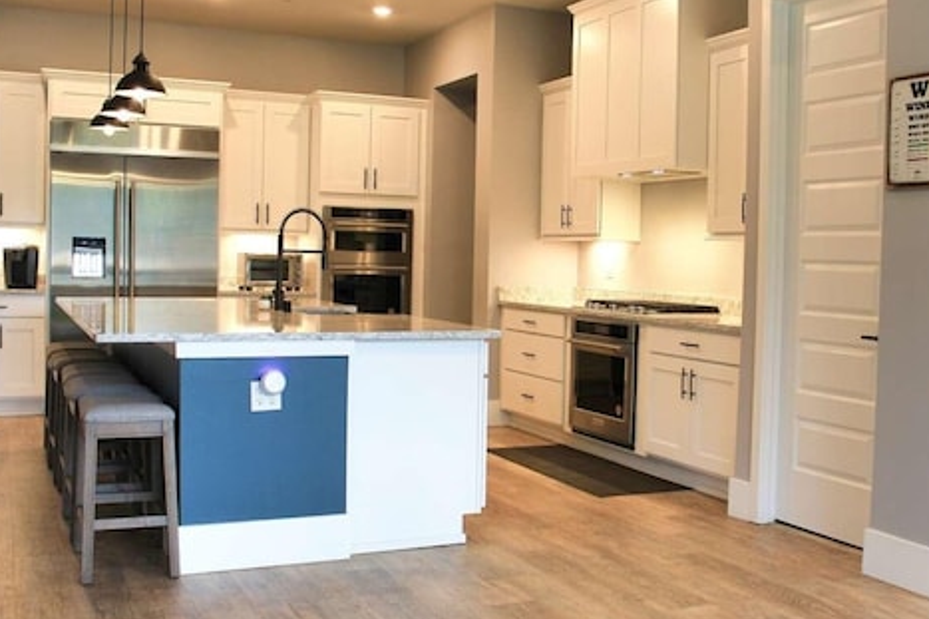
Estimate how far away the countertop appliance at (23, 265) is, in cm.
737.5
